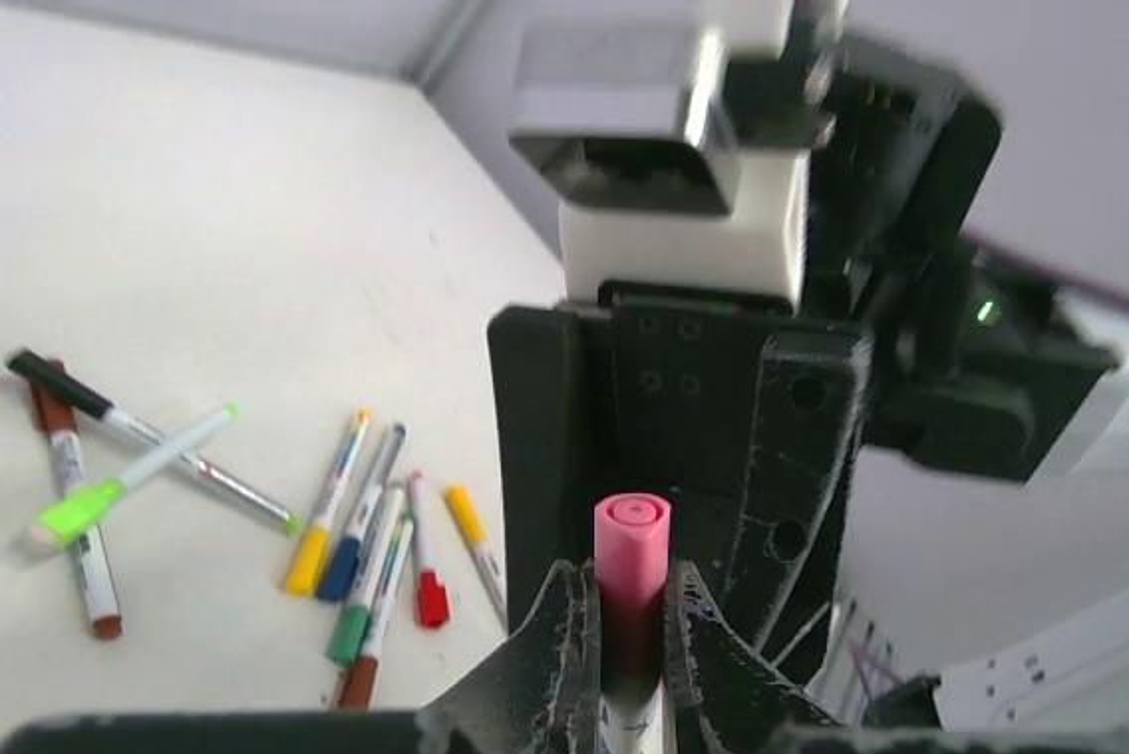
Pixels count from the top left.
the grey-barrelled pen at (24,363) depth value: 33.7 cm
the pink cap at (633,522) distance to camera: 12.2 cm
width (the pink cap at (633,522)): 1.1 cm
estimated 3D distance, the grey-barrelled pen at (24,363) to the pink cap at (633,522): 34.8 cm
